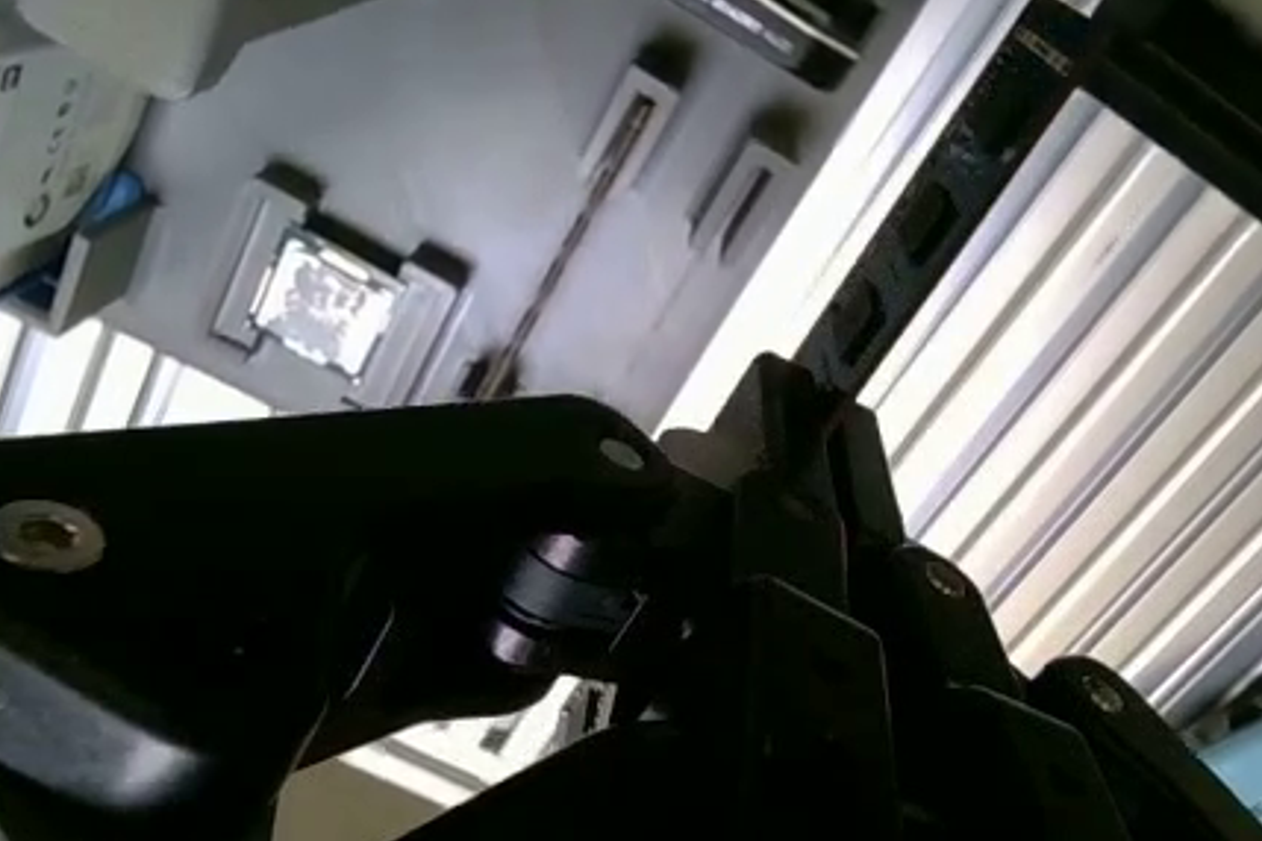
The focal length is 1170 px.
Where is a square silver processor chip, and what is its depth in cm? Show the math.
Pixel: (328, 307)
Endpoints: (265, 276), (381, 333)
Span in the image = √((381 - 265)² + (333 - 276)²) = 129 px
Actual span ≈ 3.6 cm
Depth = focal length × actual span / span in the image = 1170 × 3.6 / 129 = 32.7 cm
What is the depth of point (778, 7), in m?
0.242
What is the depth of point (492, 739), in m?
0.445
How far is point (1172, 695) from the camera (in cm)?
42.5
